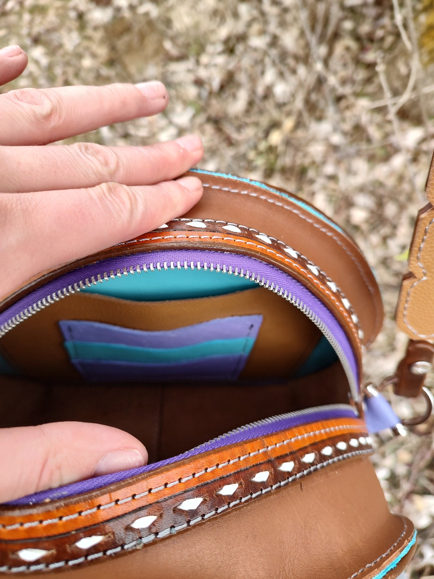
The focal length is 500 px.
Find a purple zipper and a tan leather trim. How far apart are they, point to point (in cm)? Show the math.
Purple zipper: at (205, 447), depth: about 19.6 cm
Tan leather trim: at (297, 237), depth: about 23.8 cm
Offset across the image: about 9.7 cm
Depth offset = 23.8 - 19.6 = 4.2 cm
Total distance = sqrt(offset across the image^2 + depth offset^2) = sqrt(9.7^2 + 4.2^2) = 10.6 cm
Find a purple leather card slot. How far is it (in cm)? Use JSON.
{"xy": [163, 335], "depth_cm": 26.1}
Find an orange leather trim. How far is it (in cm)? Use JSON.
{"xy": [259, 249], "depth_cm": 21.2}
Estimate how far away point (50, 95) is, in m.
0.230
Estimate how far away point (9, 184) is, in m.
0.198
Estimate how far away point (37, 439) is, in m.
0.185
